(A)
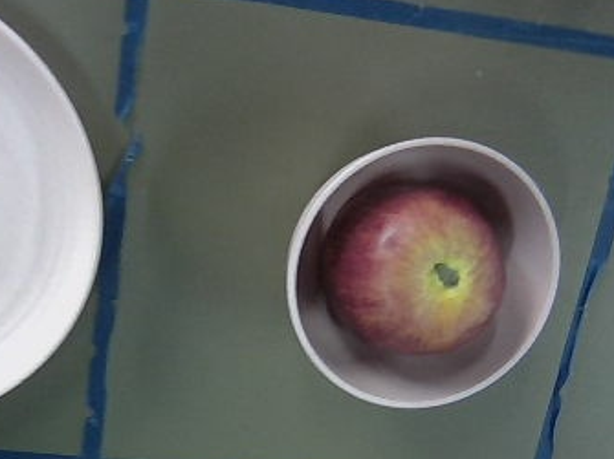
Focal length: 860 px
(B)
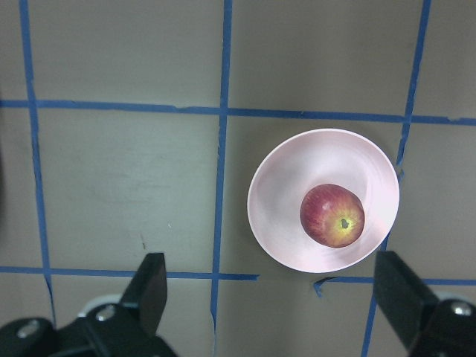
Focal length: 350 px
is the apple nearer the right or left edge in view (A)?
Right.

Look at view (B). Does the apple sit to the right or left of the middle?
Right.

